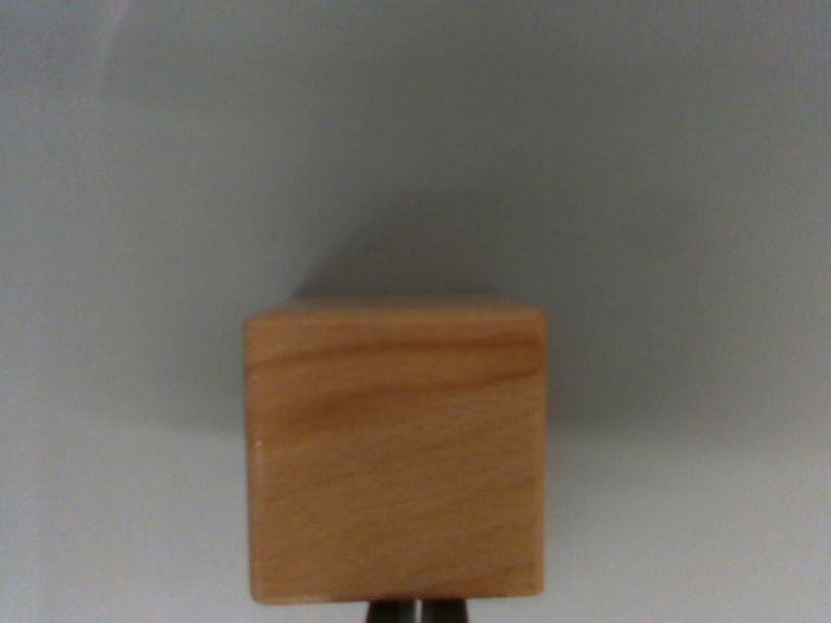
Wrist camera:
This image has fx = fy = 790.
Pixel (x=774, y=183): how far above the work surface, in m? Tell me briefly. Pixel (x=774, y=183) is 0.000 m above the work surface.
